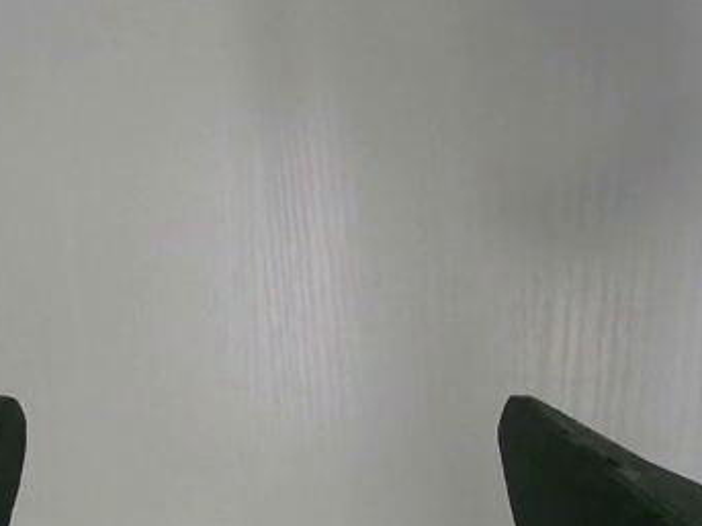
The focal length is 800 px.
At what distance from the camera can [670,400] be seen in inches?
10.30

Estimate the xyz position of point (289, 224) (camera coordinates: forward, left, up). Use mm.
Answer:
(311, 24, 15)

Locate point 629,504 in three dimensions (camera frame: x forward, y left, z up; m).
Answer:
(0.098, -0.033, -0.029)

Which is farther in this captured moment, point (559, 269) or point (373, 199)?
point (373, 199)

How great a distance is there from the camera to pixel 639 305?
0.260 m

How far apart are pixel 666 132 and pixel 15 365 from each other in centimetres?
32.1

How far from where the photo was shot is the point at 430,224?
0.938 ft

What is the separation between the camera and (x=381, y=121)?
0.287 metres

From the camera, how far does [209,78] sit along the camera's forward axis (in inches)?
12.38

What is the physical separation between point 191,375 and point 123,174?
3.64 inches

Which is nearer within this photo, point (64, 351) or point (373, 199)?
point (373, 199)

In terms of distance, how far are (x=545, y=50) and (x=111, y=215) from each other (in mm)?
195

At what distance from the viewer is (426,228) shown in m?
0.287

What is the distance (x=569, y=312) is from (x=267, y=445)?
0.140 m

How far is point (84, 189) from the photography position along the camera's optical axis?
13.93 inches

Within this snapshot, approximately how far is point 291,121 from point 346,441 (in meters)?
0.126

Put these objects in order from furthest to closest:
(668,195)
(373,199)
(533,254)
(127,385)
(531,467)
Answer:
(127,385) → (373,199) → (533,254) → (668,195) → (531,467)

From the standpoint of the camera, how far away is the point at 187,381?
35.0 centimetres

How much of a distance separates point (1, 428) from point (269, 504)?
228 millimetres

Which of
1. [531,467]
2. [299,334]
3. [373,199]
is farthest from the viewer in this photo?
[299,334]

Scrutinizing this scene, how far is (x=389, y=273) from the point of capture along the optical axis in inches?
11.66

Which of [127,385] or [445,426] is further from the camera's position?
[127,385]

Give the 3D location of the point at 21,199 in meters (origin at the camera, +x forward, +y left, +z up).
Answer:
(0.373, 0.158, 0.030)
